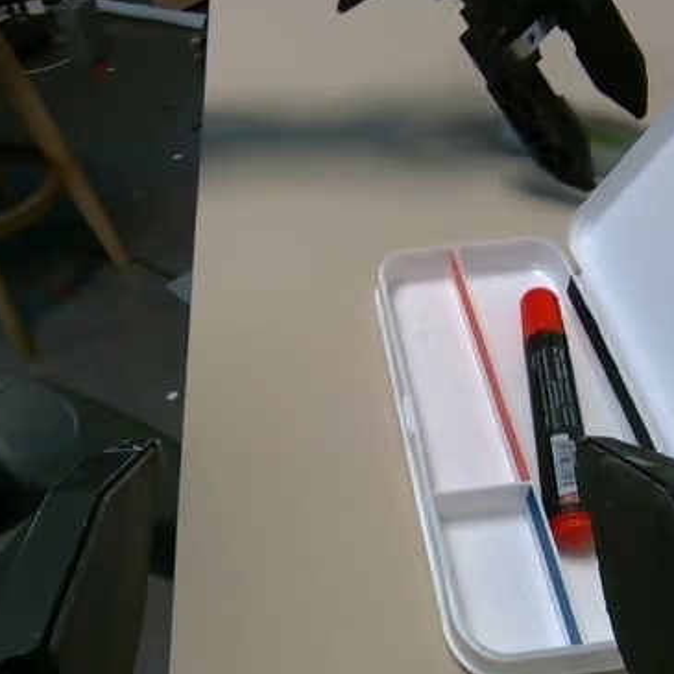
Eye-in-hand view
### I'm about to grab the red marker at x=543, y=338. How wide is it, in centimeters?
1.6

### What's the range from the camera to the red marker at x=543, y=338, in centimeters?
29.1

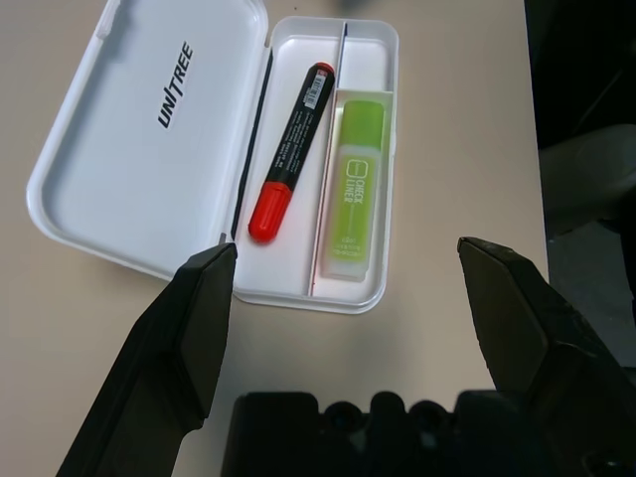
### I'm about to grab the marker at x=283, y=174. How wide is it, in centimeters?
1.6

### What's the range from the camera to the marker at x=283, y=174, in centimeters?
21.9

